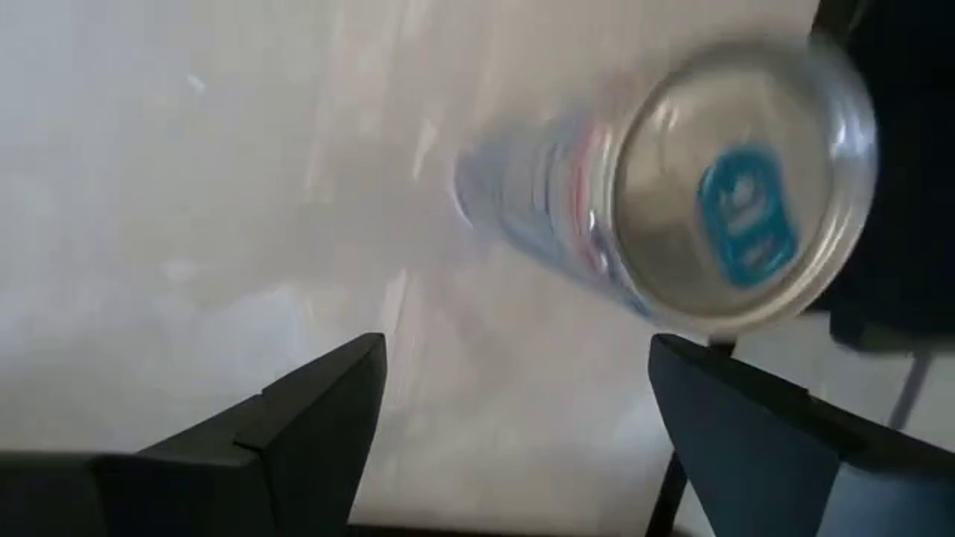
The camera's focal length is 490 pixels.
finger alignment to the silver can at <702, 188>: right by 0.02 metres; up by 0.04 metres
